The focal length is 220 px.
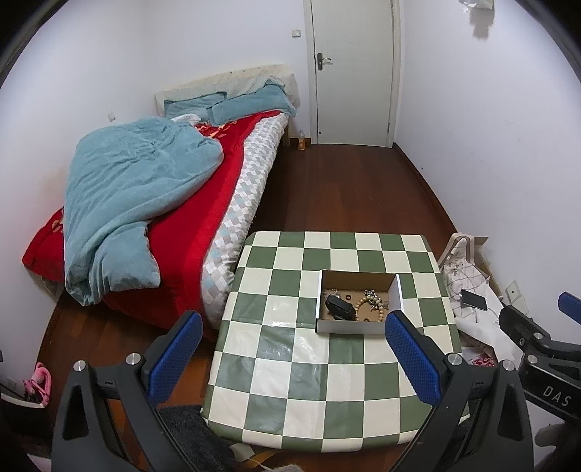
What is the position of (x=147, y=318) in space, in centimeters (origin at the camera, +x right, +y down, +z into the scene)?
(-54.8, 27.2, 68.0)

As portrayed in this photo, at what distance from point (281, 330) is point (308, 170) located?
5.296 feet

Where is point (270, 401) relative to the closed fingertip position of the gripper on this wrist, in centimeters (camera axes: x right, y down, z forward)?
(-4.2, 26.2, 21.9)

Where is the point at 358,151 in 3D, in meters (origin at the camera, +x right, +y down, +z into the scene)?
(0.692, -0.986, 2.096)

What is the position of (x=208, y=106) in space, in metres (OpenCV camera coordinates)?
(-0.809, -1.362, 1.741)

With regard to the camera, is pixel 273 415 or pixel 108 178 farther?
pixel 108 178

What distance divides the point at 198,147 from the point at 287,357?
86.6 cm

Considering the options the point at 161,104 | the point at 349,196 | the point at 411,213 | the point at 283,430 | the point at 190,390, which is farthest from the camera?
the point at 161,104

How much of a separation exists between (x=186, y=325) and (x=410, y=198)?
1.75m

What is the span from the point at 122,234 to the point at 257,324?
0.46 m

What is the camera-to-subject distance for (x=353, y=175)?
1741 millimetres

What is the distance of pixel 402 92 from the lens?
5.290ft

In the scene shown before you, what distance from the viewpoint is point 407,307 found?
46.7 cm

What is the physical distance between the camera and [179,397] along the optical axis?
0.69 m

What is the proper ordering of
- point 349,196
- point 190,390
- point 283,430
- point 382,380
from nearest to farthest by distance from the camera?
1. point 283,430
2. point 382,380
3. point 190,390
4. point 349,196

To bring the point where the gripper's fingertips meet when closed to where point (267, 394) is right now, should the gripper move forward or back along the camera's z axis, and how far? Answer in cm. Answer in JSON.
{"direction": "forward", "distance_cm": 23.1}

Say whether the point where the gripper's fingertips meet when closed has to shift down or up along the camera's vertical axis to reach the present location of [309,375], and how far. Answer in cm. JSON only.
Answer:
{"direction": "down", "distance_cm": 21.8}

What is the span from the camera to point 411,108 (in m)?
1.54

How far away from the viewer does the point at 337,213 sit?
1.41 meters

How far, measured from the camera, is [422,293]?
487 mm

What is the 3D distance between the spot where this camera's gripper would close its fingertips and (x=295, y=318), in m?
0.37

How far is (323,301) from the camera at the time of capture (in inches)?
19.68

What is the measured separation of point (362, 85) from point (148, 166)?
2039 mm

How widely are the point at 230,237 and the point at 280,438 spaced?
21.79 inches

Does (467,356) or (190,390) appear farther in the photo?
(190,390)

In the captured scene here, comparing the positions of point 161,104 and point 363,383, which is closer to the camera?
point 363,383

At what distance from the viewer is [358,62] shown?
59.52 inches
